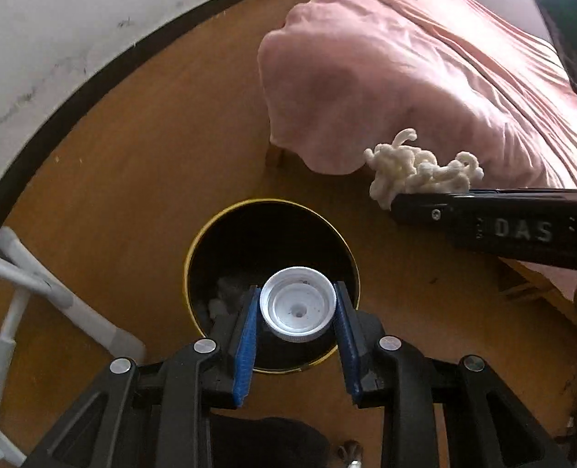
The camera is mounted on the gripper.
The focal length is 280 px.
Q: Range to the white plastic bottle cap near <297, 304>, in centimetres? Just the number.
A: 11.4
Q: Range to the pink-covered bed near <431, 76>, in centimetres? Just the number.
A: 31.1
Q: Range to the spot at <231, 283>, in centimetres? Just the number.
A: 54.1
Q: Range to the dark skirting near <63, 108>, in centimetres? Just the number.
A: 53.0
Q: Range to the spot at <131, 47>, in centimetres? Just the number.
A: 64.5
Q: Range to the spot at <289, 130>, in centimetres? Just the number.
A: 43.8
